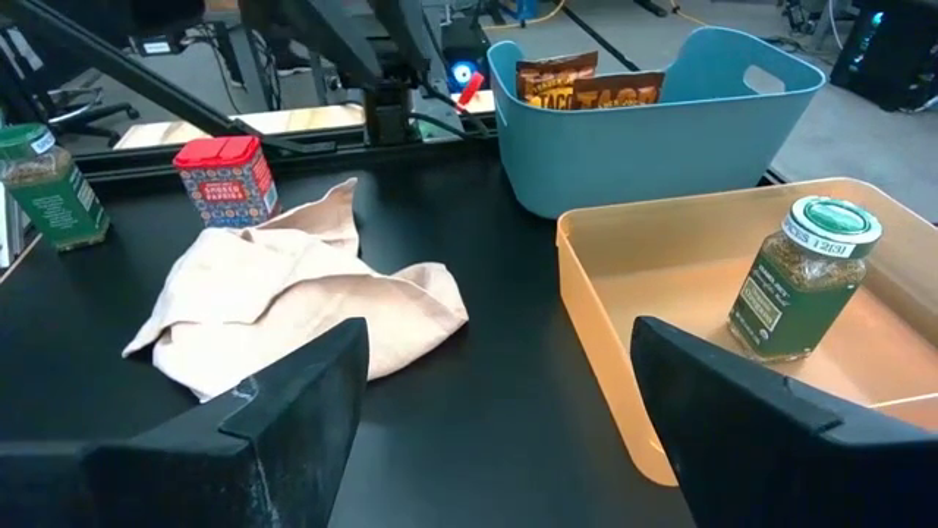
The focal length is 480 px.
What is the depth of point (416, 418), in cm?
30.4
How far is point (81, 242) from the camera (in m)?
0.449
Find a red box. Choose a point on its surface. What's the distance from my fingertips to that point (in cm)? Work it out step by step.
Where the fingertips would meet: at (511, 344), depth ≈ 10.9 cm
Red box: at (224, 179), depth ≈ 42.1 cm
Forward = object depth - fingertip depth = 42.1 - 10.9 = 31.2 cm
Right of the fingertips ≈ -22.3 cm
Down from the fingertips ≈ -9.2 cm
Total distance = √(forward² + right² + down²) = √(31.2² + (-22.3)² + (-9.2)²) = 39.4 cm
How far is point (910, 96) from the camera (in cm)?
247.4
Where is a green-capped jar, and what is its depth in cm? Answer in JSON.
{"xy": [53, 187], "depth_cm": 41.2}
